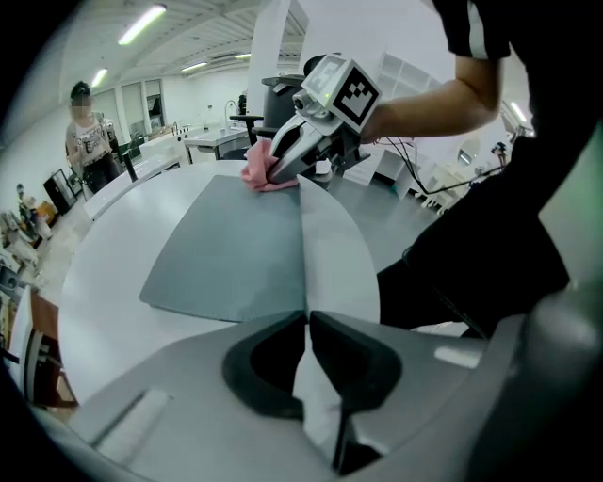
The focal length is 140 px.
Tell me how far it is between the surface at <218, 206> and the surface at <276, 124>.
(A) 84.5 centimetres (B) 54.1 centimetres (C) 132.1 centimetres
C
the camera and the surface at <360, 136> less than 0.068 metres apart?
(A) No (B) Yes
A
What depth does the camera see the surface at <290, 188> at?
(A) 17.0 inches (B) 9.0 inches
B
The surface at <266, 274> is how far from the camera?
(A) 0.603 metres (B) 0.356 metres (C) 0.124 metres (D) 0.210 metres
C
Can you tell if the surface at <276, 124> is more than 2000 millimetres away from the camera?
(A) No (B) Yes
A
